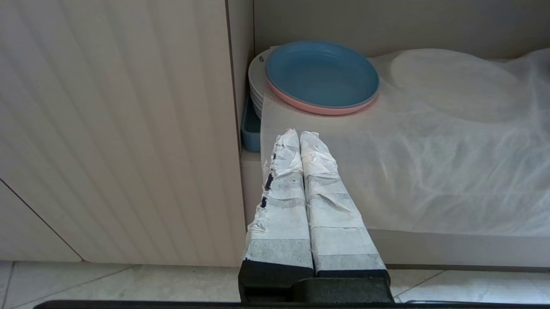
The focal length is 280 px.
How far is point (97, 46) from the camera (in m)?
0.291
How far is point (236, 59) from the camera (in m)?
0.335
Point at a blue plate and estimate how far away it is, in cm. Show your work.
Position in the image: (318, 71)
Edges: (266, 63), (378, 85)
Size in the image = √((378 − 266)² + (85 − 63)²) = 114 px
Physical size ≈ 19.1 cm
Depth = focal length × physical size ÷ size in the image = 280 × 19.1 ÷ 114 = 46.9 cm
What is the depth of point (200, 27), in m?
0.277
